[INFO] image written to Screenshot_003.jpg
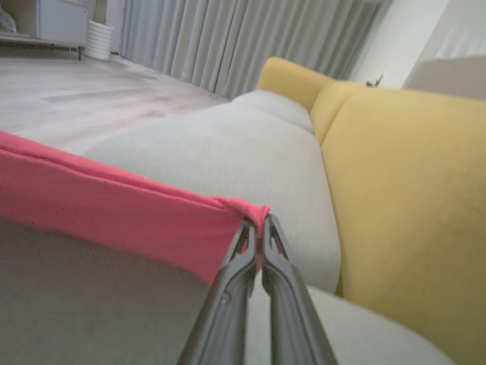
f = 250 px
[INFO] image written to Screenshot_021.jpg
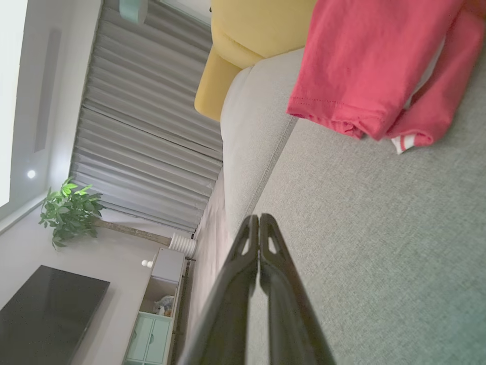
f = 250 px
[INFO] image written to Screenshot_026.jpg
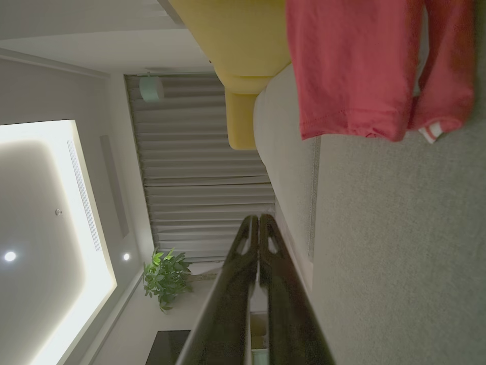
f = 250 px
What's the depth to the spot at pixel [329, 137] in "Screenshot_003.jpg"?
124.3 centimetres

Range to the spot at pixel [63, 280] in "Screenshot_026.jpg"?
268.5 centimetres

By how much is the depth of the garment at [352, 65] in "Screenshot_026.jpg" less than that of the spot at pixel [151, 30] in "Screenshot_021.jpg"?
300.2 centimetres

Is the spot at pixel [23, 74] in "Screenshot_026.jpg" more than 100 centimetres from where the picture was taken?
Yes

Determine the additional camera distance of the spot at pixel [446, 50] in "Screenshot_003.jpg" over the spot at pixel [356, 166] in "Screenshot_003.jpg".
52.2 centimetres

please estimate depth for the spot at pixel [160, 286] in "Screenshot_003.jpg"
22.9 centimetres

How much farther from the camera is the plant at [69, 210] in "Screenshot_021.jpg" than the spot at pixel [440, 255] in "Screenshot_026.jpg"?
287.8 centimetres

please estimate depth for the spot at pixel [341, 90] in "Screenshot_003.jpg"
144.6 centimetres

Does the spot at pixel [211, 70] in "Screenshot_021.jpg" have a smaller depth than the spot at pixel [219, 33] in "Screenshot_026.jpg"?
No

